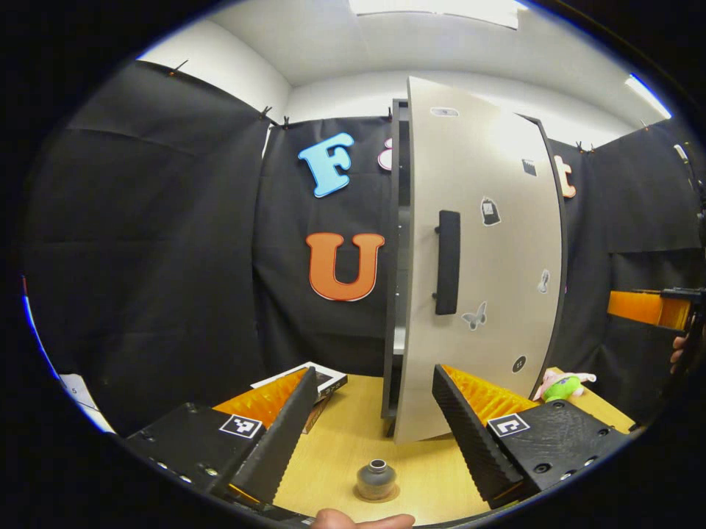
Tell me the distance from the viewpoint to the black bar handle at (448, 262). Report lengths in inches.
10.2 in
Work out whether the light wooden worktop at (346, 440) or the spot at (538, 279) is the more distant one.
the light wooden worktop at (346, 440)
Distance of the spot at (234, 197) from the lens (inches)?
32.1 in
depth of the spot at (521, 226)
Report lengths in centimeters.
28.8 cm
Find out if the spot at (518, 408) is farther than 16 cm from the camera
no
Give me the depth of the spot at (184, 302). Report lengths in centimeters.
64.7 cm
